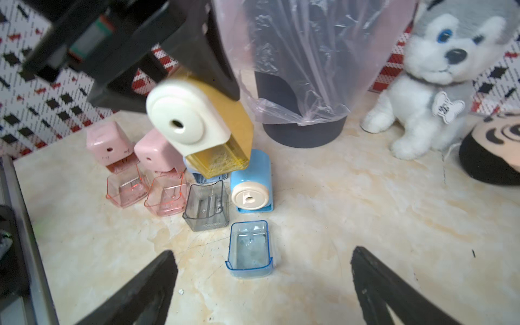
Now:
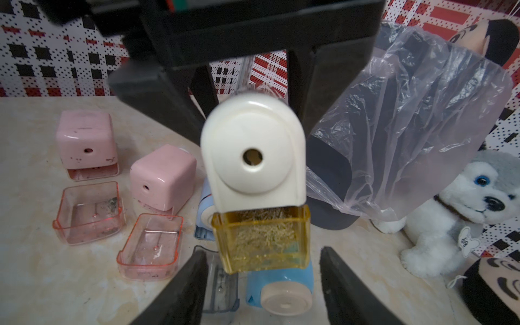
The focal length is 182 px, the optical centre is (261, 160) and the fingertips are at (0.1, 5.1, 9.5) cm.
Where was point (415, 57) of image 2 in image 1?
out of view
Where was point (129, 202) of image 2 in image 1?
[150, 175]
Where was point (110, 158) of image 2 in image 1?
[126, 150]
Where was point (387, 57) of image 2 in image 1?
out of view
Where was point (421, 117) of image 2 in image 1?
[320, 6]
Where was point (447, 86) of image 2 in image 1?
out of view
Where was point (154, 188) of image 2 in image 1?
[153, 157]
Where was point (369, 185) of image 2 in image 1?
[312, 91]
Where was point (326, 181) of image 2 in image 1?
[282, 104]
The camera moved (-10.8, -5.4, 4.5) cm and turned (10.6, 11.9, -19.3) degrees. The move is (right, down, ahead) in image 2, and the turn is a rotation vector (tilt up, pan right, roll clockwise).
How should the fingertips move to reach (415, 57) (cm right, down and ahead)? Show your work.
In image 1: out of view, so can't triangulate
Depth by eye: about 17.7 cm
Right of the camera: about 14.9 cm
Down from the camera: about -9.4 cm
From the fingertips = (right, down, depth) - fingertips = (14.9, -9.4, 17.7) - (0.1, 5.1, 9.5) = (14.8, -14.5, 8.2) cm
If I closed now, would that point be between the fingertips? no
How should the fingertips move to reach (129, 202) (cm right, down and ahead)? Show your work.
In image 1: (150, 175)
Lens distortion: small
Corrected for the turn = (150, 175) rotated by (-10.6, -11.9, 19.3) degrees = (83, 162)
Disparity in x = 83 - 129 = -46 px
Pixels from centre = 83 - 261 = -178 px
Depth = (focal length * move right - pixels from centre * move ahead) / disparity = (182 * (-10.8) - (-178) * 4.5) / (-46) = (-1965.6 - (-801)) / (-46) = -1164.6 / (-46) = 25.3 cm
Right of the camera: about -18.5 cm
Down from the camera: about 5.5 cm
From the fingertips = (right, down, depth) - fingertips = (-18.5, 5.5, 25.3) - (0.1, 5.1, 9.5) = (-18.6, 0.4, 15.8) cm
If I closed now, would that point be between the fingertips? no
